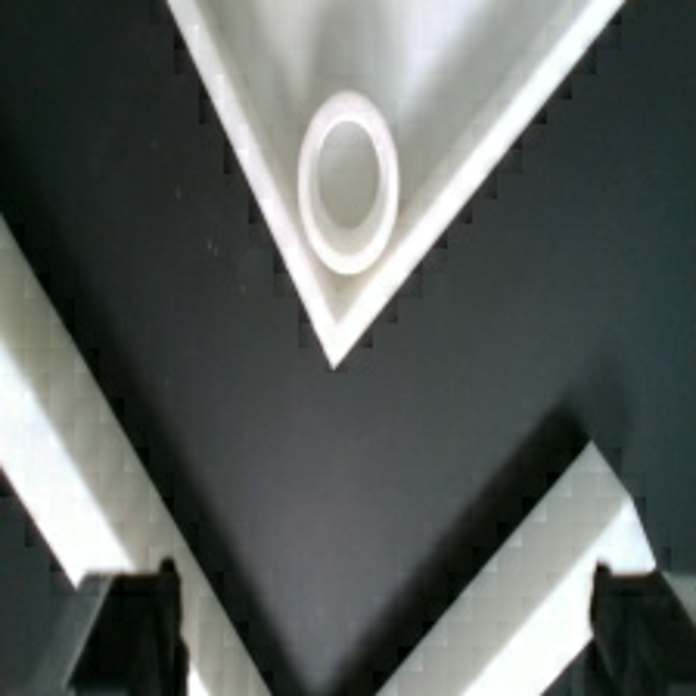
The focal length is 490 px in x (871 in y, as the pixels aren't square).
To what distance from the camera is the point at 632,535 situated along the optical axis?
7.21 inches

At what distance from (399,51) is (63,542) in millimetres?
157

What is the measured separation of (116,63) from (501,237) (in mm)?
146

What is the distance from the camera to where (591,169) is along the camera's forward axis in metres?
0.188

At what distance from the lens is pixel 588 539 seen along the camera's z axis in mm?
185

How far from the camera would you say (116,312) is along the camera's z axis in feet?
0.618

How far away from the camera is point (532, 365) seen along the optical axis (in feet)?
0.655

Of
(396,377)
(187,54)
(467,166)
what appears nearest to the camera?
(467,166)

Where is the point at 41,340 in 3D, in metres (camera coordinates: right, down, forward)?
(-0.112, 0.000, 0.177)

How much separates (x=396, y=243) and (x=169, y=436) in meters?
0.103

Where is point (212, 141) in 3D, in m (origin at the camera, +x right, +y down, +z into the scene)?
(-0.051, -0.041, 0.180)

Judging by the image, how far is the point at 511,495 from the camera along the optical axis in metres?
0.209

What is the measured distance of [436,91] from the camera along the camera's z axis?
17.9 cm

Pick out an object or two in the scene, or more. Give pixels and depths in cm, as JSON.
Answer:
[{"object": "round socket", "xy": [346, 172], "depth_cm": 18.2}, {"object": "tray panel", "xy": [436, 94], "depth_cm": 17.9}]

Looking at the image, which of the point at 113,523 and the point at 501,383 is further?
the point at 501,383

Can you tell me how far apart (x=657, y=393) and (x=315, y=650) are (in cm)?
15.7

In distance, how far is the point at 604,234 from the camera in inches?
7.56

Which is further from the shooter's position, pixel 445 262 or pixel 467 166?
pixel 445 262
